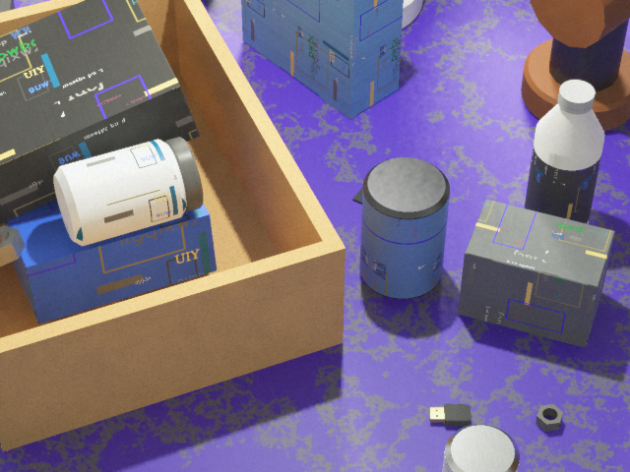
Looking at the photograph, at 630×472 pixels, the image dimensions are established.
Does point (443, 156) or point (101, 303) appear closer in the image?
point (101, 303)

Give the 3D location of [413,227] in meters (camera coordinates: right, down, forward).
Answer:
(0.083, -0.007, 1.299)

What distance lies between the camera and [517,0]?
1.663 metres

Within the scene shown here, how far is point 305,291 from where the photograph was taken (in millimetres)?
1267

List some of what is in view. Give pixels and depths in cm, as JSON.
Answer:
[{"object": "USB stick", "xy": [452, 415], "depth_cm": 127.3}, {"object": "bottle", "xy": [566, 155], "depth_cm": 133.4}]

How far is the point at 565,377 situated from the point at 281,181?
293 millimetres

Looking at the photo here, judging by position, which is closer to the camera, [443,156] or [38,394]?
[38,394]

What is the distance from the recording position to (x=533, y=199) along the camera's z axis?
54.89 inches

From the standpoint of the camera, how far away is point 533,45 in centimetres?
161.1

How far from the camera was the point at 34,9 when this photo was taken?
1457mm

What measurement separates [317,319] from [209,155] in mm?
263

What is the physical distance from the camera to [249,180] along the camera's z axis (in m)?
1.426

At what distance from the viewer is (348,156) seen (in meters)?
1.495

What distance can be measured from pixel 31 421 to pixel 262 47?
518 millimetres

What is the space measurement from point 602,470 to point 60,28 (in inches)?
24.12

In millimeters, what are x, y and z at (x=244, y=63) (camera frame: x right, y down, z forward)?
(-72, -177, 1589)

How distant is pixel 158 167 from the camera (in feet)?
4.199
